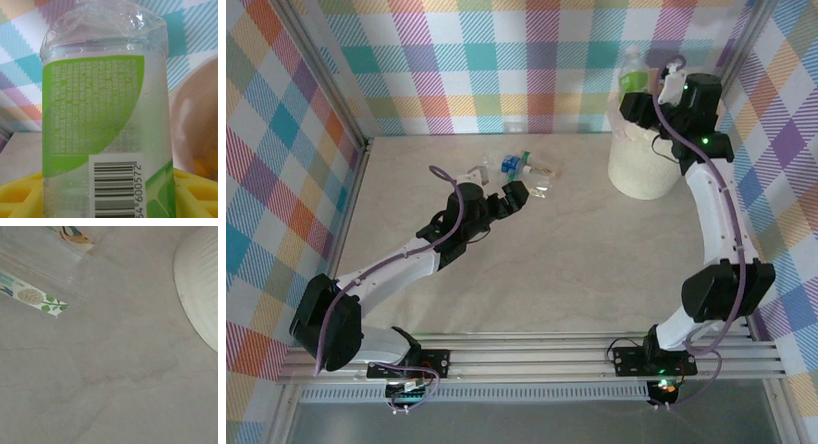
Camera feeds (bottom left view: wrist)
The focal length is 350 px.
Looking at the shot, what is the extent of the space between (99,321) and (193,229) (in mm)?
325

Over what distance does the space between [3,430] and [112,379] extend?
4.87 inches

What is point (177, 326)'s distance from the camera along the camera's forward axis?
1.575 ft

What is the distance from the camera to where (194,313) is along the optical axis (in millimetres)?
491

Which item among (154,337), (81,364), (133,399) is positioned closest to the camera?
(81,364)

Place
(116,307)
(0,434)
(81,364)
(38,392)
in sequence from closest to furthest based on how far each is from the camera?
1. (0,434)
2. (38,392)
3. (81,364)
4. (116,307)

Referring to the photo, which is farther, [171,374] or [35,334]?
[171,374]

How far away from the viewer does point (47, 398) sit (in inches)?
12.68

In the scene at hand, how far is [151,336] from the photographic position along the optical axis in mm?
437

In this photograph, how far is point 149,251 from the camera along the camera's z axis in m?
0.49

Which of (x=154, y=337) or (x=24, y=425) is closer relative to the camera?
(x=24, y=425)

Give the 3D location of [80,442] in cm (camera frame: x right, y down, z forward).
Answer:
(-2.4, 9.5, 32.9)

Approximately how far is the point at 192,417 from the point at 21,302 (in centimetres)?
24.9

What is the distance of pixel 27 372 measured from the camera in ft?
1.04

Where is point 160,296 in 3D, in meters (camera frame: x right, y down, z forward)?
(0.072, -0.054, 0.477)

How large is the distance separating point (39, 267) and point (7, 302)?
5.4 cm

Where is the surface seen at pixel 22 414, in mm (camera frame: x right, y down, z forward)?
(-69, 64, 304)

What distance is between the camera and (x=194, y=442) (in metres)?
0.42

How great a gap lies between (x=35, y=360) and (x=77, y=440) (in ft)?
0.27

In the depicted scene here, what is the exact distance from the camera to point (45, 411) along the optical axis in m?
0.32

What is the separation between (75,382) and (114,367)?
0.172ft

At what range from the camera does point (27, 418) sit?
305 millimetres

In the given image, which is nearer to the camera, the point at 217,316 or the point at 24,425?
the point at 24,425
